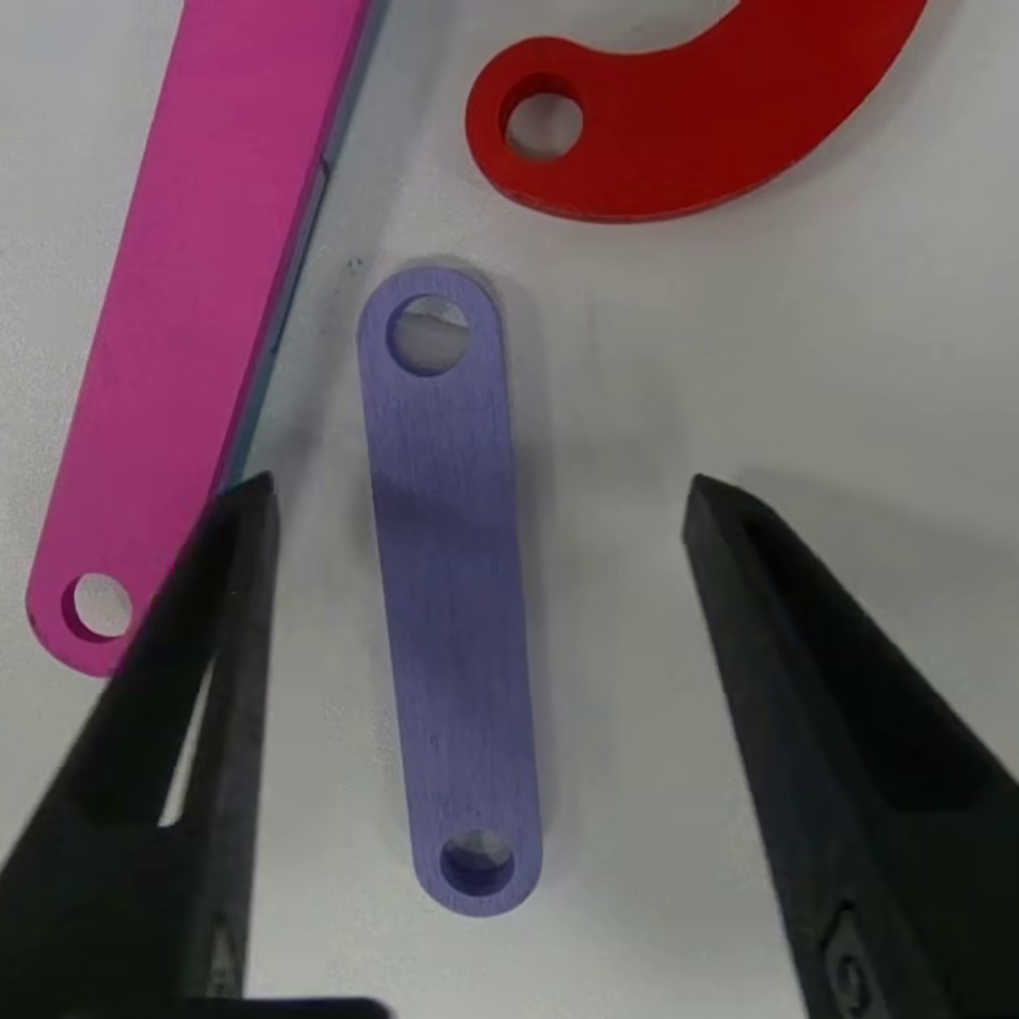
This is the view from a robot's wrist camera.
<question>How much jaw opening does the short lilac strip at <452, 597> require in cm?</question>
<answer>roughly 1.9 cm</answer>
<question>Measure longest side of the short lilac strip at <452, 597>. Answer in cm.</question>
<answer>It's about 9.0 cm long.</answer>
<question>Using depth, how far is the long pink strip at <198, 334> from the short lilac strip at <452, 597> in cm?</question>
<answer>Roughly 4.7 cm.</answer>
